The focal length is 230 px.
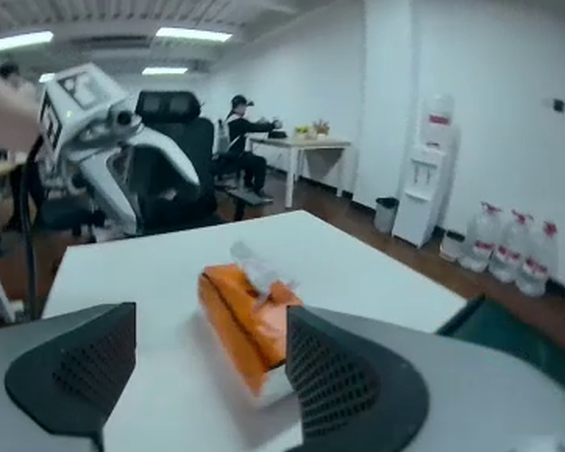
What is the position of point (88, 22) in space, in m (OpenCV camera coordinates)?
(-3.180, -3.640, 2.257)

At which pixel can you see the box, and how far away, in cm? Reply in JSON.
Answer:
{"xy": [242, 321], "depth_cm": 22.6}

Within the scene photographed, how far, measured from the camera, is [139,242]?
18.14 inches

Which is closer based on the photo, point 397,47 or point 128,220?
point 128,220

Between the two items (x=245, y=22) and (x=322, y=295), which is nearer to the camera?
(x=322, y=295)

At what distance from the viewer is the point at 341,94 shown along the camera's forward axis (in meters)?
2.846

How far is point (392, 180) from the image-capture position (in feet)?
8.192

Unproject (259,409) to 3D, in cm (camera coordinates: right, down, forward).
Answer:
(-1.1, 18.8, 21.8)

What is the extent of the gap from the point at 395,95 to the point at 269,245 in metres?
2.496

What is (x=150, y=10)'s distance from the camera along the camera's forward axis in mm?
2592

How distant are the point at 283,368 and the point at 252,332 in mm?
42

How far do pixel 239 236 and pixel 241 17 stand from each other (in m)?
4.848

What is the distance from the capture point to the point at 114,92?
0.190m

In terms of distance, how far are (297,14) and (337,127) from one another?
1.947 metres

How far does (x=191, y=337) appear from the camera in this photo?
28.2 centimetres

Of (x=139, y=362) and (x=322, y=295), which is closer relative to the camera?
(x=139, y=362)

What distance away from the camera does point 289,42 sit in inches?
125.53

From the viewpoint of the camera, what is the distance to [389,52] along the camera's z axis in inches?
83.43
